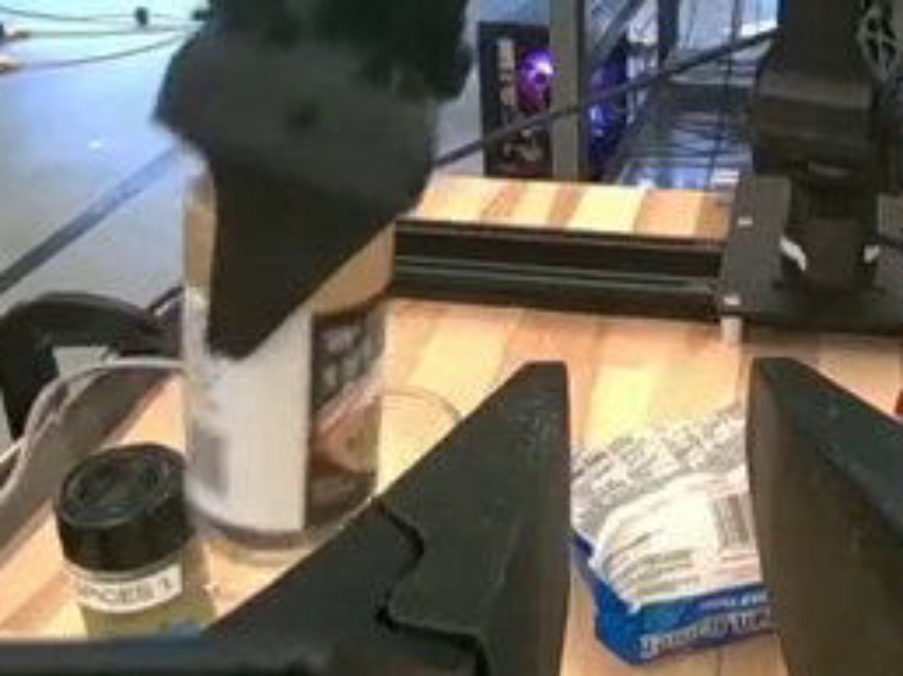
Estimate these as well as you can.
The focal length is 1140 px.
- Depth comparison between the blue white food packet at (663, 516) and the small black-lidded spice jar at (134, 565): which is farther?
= blue white food packet
